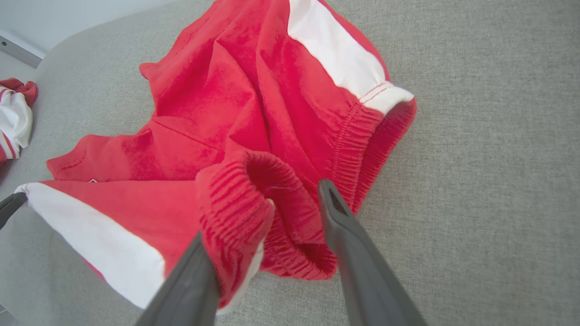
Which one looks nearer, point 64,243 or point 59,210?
point 59,210

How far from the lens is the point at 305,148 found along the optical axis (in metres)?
0.14

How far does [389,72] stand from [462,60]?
0.04m

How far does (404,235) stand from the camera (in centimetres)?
12.1

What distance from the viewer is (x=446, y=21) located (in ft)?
0.50

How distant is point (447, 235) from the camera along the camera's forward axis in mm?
115

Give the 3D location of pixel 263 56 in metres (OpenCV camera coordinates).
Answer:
(-0.017, -0.075, 0.158)

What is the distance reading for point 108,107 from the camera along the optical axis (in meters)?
0.24

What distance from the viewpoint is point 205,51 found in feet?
0.60

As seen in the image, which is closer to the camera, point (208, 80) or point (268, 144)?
point (268, 144)

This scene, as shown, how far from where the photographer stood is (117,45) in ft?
0.95

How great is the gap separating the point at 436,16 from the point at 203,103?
18.7cm

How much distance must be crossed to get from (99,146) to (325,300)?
225mm

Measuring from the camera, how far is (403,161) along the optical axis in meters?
0.13

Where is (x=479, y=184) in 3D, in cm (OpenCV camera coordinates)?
(10.3, 1.3, 11.6)

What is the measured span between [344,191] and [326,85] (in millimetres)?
66

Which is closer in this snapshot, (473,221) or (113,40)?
(473,221)
